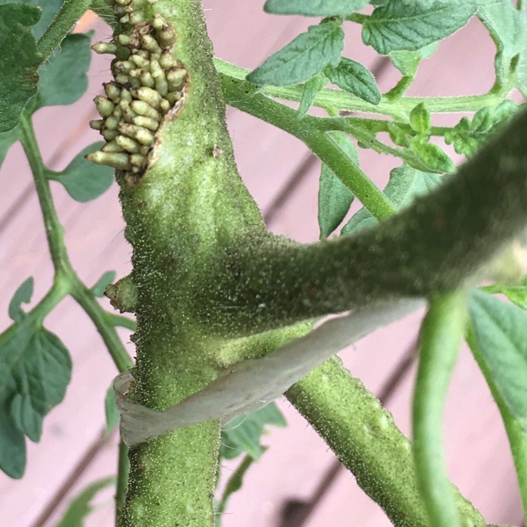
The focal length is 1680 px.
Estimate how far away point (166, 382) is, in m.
0.26
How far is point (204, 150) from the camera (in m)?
0.27
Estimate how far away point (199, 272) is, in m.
0.26
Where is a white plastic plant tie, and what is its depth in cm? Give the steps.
Pixel: (256, 377)
Endpoints: (120, 433), (423, 303)
Apparent size = √((423 - 120)² + (433 - 303)²) = 330 px
Real size ≈ 4.7 cm
Depth = focal length × real size / apparent size = 1680 × 4.7 / 330 = 23.9 cm
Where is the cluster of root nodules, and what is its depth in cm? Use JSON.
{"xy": [134, 77], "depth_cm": 27.0}
